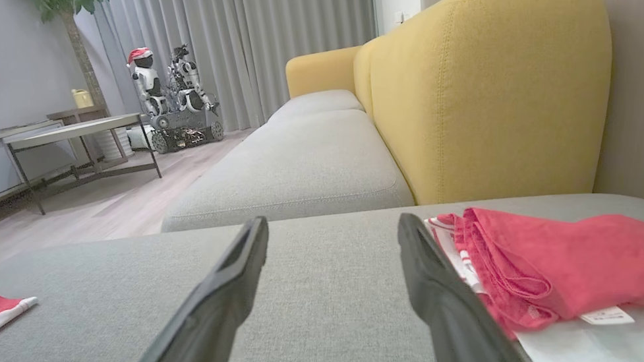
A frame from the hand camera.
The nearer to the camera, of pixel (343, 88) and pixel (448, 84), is pixel (448, 84).
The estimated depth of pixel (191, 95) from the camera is 3.4m.
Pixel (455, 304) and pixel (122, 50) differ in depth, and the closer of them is pixel (455, 304).
